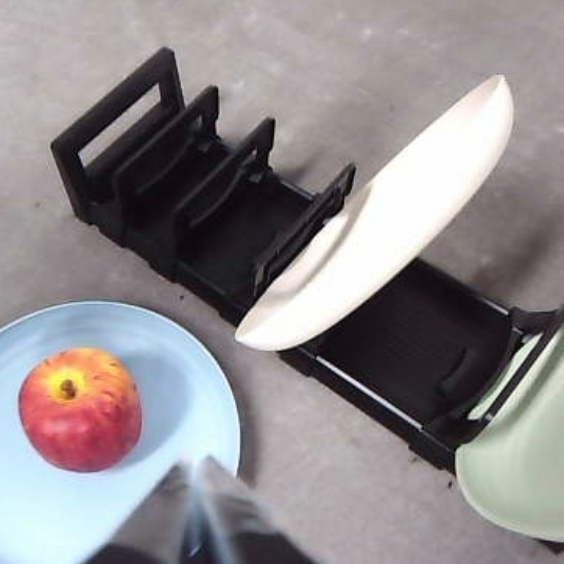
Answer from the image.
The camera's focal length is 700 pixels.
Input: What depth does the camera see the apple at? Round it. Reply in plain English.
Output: Around 15 inches.
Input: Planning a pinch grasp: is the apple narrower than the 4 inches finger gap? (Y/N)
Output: Y.
